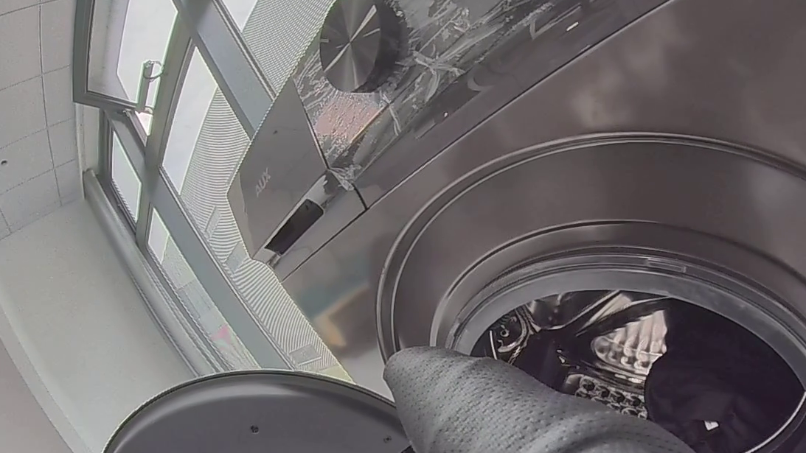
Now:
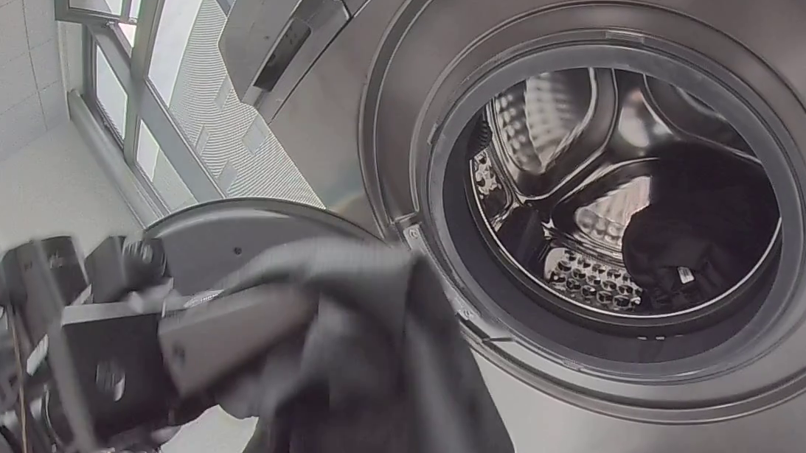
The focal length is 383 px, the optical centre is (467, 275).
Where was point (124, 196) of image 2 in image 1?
[134, 279]
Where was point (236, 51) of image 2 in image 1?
[248, 209]
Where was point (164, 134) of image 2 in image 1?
[174, 222]
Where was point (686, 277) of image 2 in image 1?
[711, 425]
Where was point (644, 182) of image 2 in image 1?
[660, 316]
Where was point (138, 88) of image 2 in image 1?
[151, 176]
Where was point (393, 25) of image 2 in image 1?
[410, 223]
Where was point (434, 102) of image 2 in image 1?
[455, 297]
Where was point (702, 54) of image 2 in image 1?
[743, 279]
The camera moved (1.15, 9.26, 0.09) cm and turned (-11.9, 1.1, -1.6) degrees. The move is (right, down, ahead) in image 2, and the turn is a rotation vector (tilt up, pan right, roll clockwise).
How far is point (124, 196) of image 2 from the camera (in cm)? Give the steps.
In image 1: (134, 279)
Lens distortion: too large to triangulate
Depth by eye ≈ 275.8 cm
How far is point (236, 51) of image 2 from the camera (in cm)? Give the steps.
In image 1: (248, 209)
Lens distortion: too large to triangulate
Depth by eye ≈ 33.3 cm
